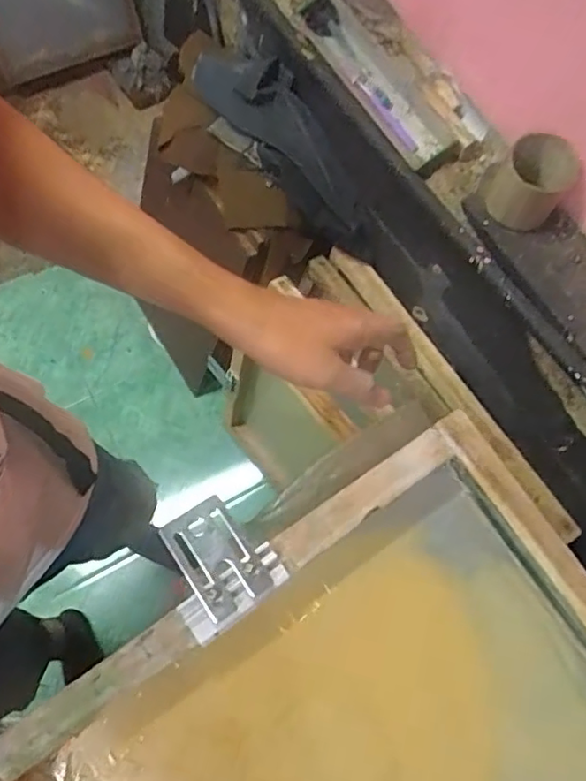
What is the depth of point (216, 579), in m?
0.421
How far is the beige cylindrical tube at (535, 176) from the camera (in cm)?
76.7
